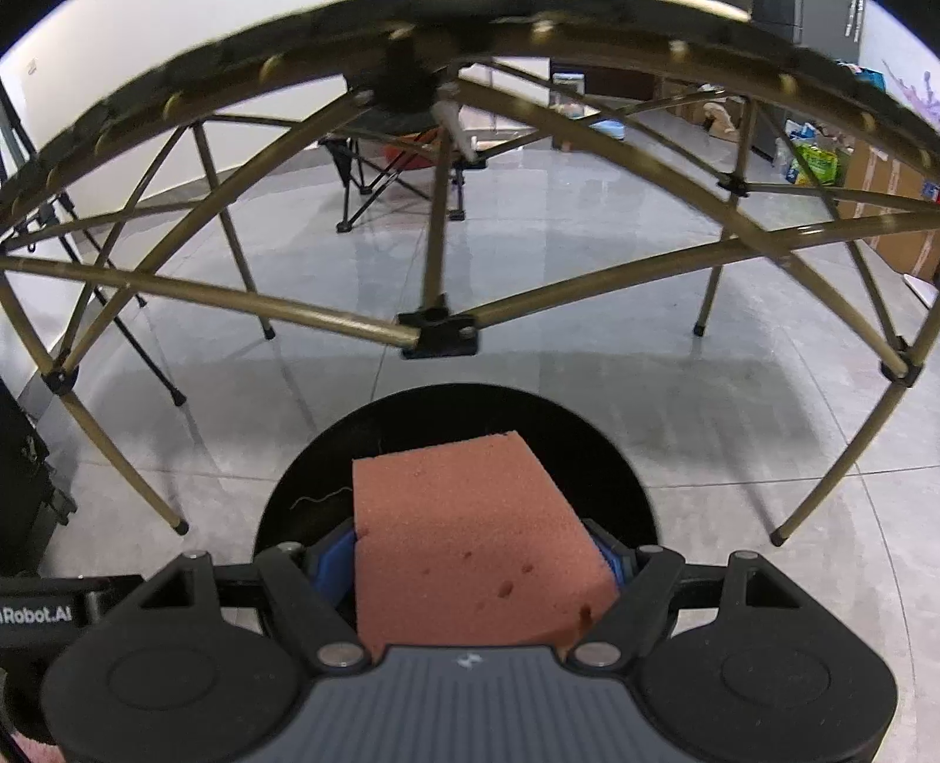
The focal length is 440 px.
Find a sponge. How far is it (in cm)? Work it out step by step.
Position in the image: (470, 540)
Opposite edges: (355, 547), (591, 537)
Apparent span = sqrt((591 - 355)**2 + (547 - 537)**2) = 236 px
True span ~ 6.5 cm
Depth = focal length * true span / apparent span = 440 * 6.5 / 236 = 12.1 cm
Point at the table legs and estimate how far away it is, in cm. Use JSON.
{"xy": [435, 235], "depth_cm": 29.3}
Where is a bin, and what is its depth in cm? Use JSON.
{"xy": [623, 470], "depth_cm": 23.6}
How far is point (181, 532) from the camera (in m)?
0.51
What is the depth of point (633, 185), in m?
1.26
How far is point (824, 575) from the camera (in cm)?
42.0
